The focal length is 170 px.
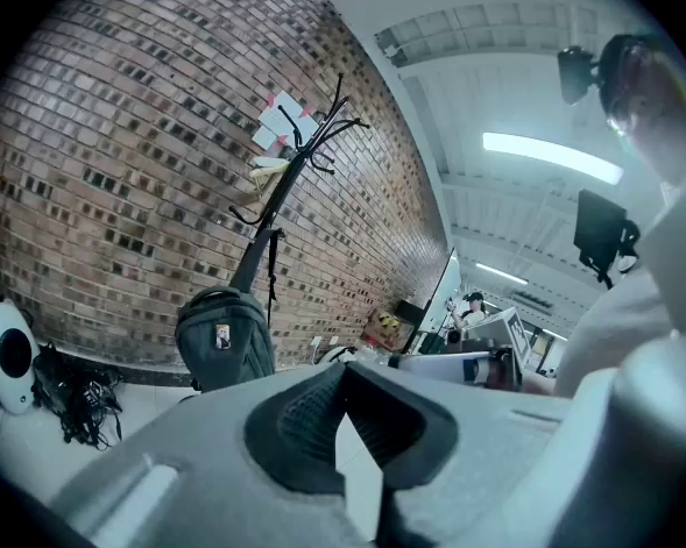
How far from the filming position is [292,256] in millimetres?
1019

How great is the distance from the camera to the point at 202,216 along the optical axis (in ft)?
2.049

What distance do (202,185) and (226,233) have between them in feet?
0.772

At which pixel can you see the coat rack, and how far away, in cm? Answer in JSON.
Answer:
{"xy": [280, 193], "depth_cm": 60.1}

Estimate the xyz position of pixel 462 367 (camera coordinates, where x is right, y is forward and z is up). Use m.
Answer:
(0.107, 0.126, -0.083)

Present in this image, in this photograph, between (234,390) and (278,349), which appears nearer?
(234,390)

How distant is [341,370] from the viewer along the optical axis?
9.7cm

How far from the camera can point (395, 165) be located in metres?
1.394

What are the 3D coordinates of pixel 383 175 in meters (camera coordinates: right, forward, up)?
(0.331, 1.331, 0.822)

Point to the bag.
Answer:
[205,367]

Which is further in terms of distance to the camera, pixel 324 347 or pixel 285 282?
pixel 324 347

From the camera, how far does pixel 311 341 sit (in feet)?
4.561

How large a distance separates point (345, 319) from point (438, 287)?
3.109ft

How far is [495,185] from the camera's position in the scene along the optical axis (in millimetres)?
1809

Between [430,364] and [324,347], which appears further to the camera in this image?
[324,347]

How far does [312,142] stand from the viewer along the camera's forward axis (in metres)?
0.601

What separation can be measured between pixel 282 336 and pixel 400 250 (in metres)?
1.502

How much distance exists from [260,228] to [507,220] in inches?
144.45

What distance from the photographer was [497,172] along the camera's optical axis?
1674mm
